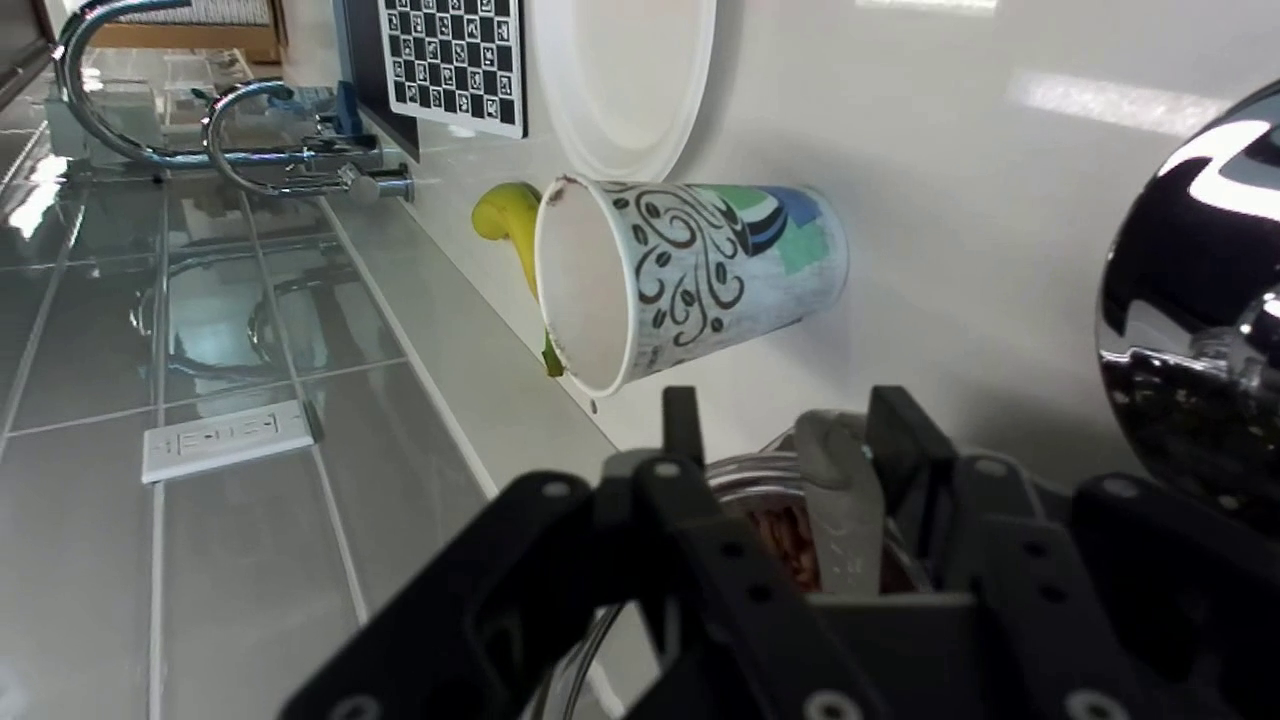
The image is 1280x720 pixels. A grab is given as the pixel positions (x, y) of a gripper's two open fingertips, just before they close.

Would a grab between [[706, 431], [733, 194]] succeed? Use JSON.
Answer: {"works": false, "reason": "slips"}

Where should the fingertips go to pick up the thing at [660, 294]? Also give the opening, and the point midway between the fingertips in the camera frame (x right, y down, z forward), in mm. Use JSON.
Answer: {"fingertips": [[663, 165], [663, 392]], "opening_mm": 90, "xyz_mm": [7, -30, 282]}

